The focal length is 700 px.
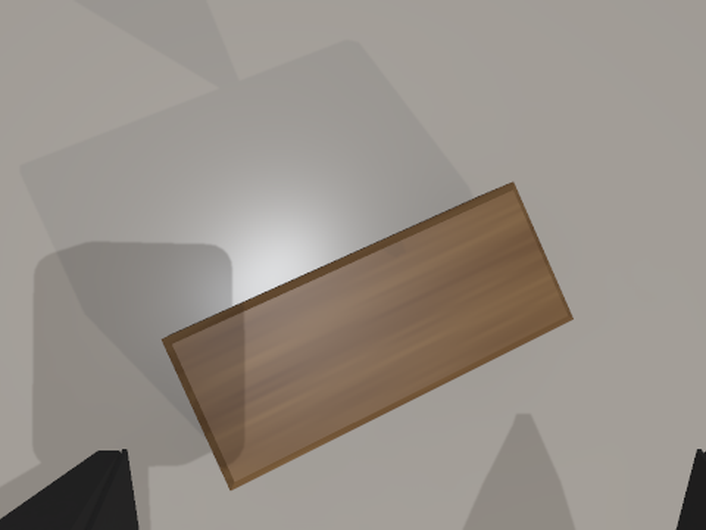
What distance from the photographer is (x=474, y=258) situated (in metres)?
0.13

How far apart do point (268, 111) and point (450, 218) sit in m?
0.05

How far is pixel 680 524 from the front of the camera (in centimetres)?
10.2

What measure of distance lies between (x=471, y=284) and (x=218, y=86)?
0.07 meters

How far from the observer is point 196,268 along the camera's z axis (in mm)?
141

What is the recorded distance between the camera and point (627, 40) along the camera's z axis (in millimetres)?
160

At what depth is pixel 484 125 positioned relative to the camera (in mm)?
153

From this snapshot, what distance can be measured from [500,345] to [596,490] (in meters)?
0.05

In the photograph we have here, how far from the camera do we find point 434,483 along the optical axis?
14.7 cm

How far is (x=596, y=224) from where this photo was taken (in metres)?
0.16

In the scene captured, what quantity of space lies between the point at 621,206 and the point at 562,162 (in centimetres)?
1.7

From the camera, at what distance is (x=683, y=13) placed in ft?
0.54

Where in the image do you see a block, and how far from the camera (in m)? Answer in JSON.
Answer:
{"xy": [366, 333], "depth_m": 0.124}

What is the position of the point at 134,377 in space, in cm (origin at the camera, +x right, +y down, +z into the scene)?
(-4.3, 2.2, 13.8)

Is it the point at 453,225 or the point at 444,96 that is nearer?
the point at 453,225

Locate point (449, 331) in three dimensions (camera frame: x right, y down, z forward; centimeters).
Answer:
(1.8, 1.2, 12.7)

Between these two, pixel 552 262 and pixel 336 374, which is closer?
pixel 336 374
